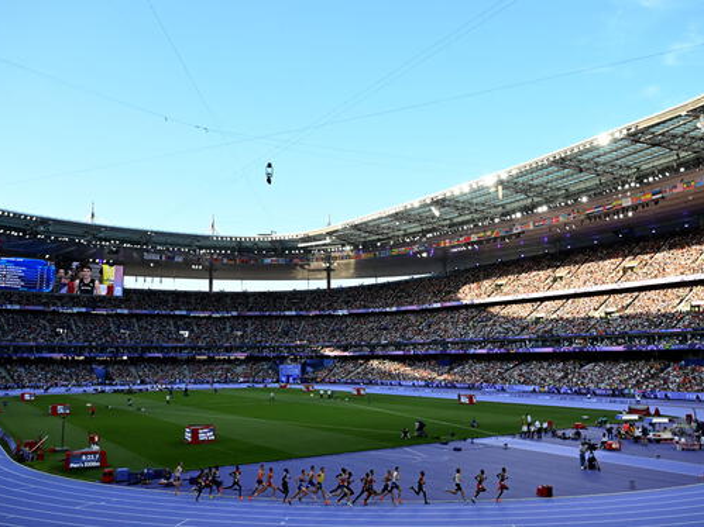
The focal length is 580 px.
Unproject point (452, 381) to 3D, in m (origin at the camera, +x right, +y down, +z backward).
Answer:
(12.30, 14.46, -71.17)

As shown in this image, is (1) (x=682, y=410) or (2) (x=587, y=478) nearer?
(2) (x=587, y=478)

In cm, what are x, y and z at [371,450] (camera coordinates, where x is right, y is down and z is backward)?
(97, 919, -2845)

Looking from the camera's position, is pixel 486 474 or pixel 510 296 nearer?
pixel 486 474

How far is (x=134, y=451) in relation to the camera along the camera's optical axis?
90.0 ft

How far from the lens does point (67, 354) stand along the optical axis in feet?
255

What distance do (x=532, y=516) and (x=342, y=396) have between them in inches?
1670

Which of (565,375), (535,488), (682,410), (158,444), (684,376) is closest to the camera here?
(535,488)

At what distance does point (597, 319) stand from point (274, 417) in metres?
37.6

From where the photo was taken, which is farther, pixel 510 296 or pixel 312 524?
pixel 510 296

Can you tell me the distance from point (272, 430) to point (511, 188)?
108 ft

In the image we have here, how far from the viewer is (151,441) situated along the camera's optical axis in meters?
30.3

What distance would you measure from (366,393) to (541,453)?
121ft

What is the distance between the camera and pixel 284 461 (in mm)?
25353

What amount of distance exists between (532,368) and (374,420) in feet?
106

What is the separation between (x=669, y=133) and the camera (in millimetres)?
41966

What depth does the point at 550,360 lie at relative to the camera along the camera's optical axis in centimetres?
6568

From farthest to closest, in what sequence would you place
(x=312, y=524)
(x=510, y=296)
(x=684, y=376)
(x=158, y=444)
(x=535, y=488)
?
(x=510, y=296), (x=684, y=376), (x=158, y=444), (x=535, y=488), (x=312, y=524)

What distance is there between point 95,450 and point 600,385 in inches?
1874

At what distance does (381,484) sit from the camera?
834 inches

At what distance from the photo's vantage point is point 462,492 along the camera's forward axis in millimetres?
19097

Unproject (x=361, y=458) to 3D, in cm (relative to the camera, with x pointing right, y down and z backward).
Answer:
(45, 886, -2624)

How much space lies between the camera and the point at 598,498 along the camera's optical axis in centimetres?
1892
